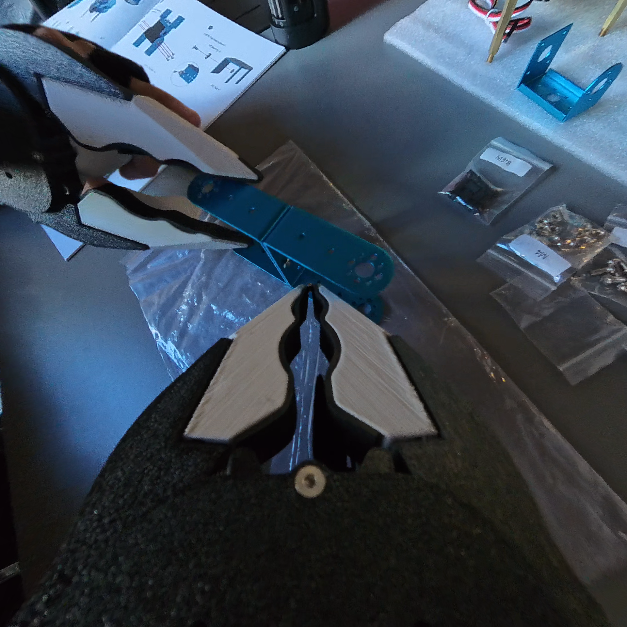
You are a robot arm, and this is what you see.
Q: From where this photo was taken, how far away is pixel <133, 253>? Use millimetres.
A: 223 millimetres.
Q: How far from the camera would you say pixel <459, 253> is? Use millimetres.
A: 167 millimetres.
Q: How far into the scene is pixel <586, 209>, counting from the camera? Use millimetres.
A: 158 millimetres.
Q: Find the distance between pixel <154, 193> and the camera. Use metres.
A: 0.238 metres.
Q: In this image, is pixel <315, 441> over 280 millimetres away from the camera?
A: No.
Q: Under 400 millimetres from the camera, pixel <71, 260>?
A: Yes.
